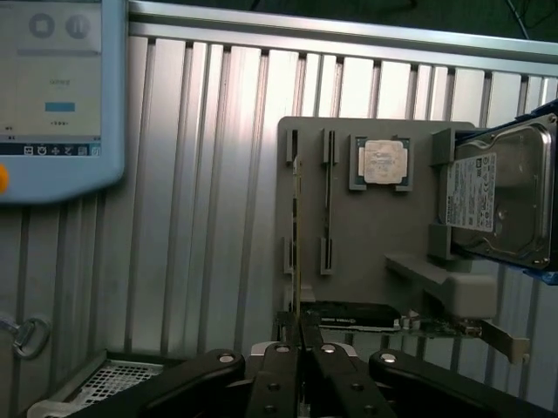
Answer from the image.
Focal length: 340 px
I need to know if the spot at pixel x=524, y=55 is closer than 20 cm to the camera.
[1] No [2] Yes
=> [1] No
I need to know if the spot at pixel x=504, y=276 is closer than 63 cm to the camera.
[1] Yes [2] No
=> [1] Yes
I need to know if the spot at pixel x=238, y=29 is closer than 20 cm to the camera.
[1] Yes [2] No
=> [2] No
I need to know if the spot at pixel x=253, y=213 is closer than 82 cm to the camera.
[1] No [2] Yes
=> [2] Yes
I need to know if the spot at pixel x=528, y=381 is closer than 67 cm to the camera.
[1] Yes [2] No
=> [1] Yes
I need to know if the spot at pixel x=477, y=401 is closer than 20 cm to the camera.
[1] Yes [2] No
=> [1] Yes
